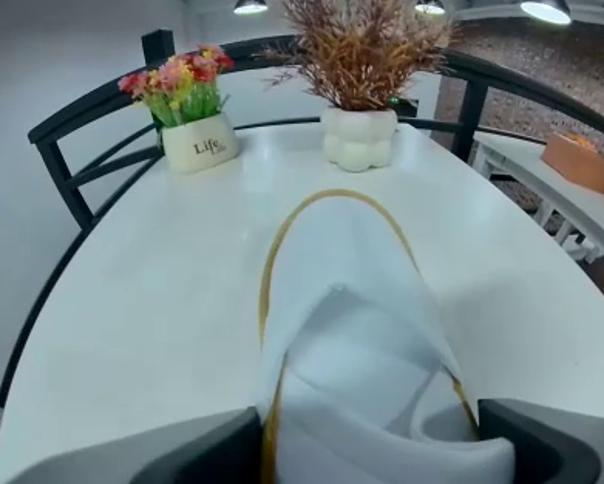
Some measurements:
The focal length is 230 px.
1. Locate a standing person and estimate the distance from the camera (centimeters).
I can't find the standing person in this picture.
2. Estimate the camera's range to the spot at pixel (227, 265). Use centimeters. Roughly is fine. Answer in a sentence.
It's about 22 cm away.
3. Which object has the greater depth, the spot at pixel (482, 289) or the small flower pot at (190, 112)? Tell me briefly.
Looks like the small flower pot at (190, 112).
